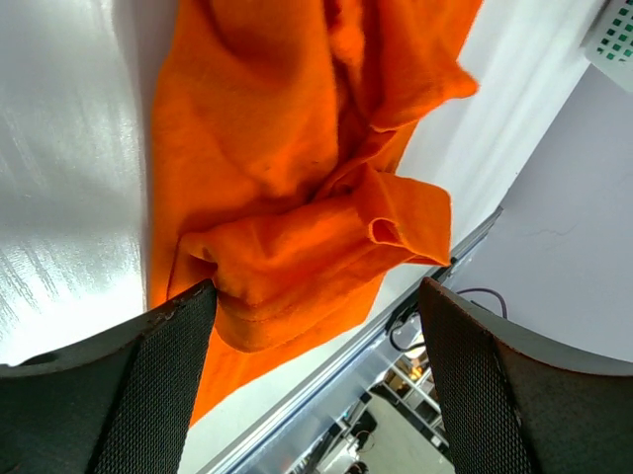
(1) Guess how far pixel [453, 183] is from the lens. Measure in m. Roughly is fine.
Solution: approximately 0.40m
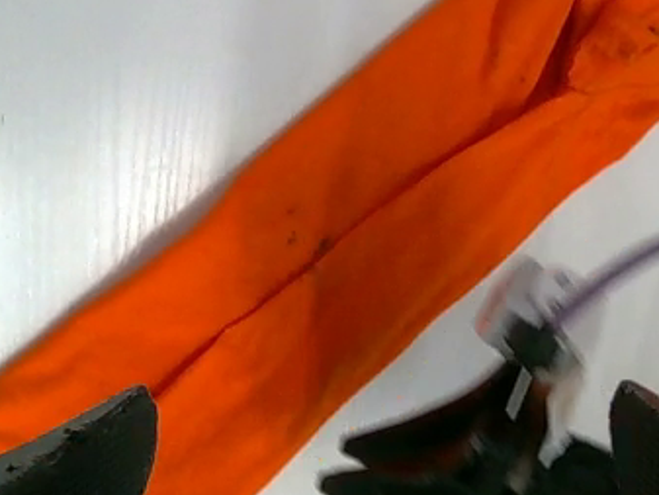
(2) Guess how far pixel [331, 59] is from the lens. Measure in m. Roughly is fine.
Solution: approximately 0.39m
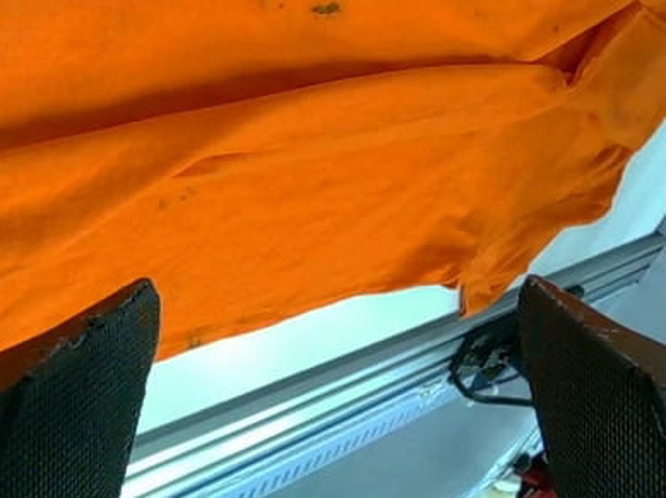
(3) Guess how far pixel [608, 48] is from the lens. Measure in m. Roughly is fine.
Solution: approximately 0.38m
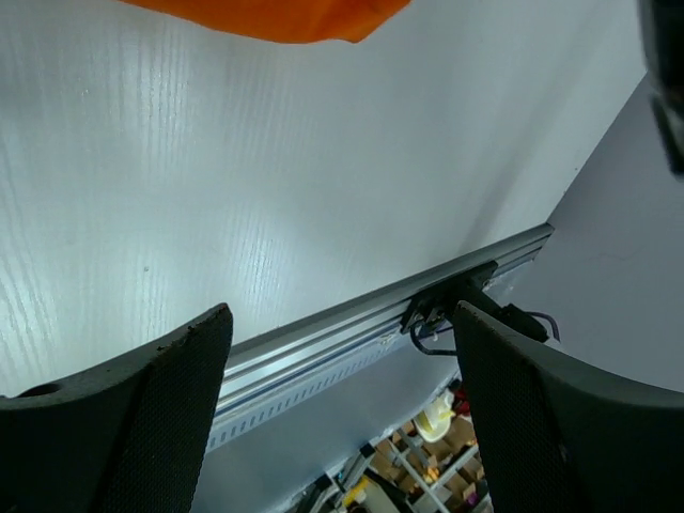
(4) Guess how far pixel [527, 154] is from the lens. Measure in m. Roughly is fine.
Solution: approximately 0.47m
